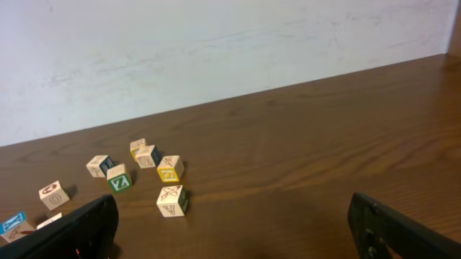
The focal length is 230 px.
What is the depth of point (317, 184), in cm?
31.1
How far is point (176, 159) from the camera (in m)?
0.379
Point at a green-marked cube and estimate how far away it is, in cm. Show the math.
Pixel: (119, 179)
Edge pixels: (113, 167), (123, 190)
Apparent span = √((123 − 113)² + (190 − 167)²) = 25 px
Physical span ≈ 4.1 cm
Depth = focal length × physical span / apparent span = 230 × 4.1 / 25 = 37.7 cm
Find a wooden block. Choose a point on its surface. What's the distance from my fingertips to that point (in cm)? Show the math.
Where the fingertips would meet: pixel (227, 214), depth ≈ 9.5 cm
Wooden block: pixel (170, 168), depth ≈ 36.7 cm
Ahead = object depth − fingertip depth = 36.7 − 9.5 = 27.2 cm
Right of the fingertips ≈ -9.1 cm
Down from the fingertips ≈ 2.8 cm
Straight-line distance = √(ahead² + right² + down²) = √(27.2² + (-9.1)² + 2.8²) = 28.8 cm
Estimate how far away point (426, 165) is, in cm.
30.0
